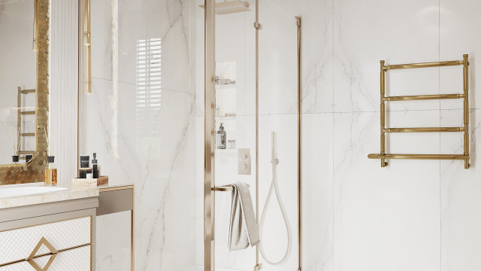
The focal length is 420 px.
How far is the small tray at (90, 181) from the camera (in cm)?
192.4
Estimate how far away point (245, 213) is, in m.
2.25
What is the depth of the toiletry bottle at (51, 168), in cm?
192.4
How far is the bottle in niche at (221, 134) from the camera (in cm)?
212.7
